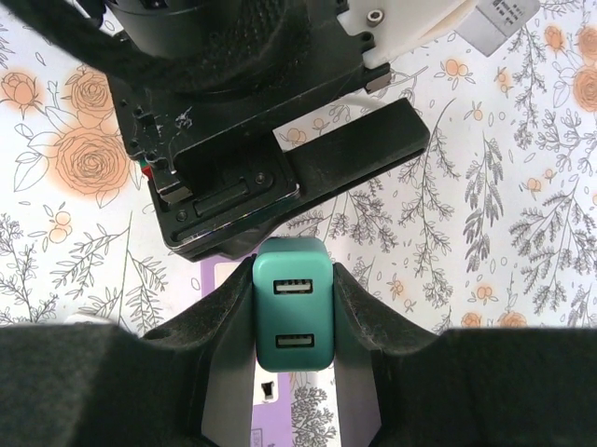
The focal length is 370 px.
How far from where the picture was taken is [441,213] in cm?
27.9

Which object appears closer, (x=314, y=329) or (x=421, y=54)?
(x=314, y=329)

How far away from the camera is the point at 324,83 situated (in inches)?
4.55

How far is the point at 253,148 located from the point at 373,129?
0.145ft

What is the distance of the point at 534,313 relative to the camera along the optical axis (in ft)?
0.974

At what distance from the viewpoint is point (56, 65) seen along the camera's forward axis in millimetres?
219

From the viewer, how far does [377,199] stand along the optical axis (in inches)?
10.49

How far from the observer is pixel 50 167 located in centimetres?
21.7

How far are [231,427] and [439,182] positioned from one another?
247 mm

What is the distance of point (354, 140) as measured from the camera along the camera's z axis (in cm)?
13.4

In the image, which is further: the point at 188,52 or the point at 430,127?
the point at 430,127

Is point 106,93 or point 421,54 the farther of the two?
point 421,54

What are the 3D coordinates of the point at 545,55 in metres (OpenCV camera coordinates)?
(0.208, -0.142, 0.309)

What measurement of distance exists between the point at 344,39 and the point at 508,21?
0.256 ft

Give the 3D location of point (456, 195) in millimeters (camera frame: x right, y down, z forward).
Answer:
(121, -21, 283)

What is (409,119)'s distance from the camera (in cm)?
13.3

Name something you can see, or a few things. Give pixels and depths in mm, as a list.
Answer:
- teal two-port block plug (292,322): 116 mm

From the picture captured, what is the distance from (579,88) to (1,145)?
437mm
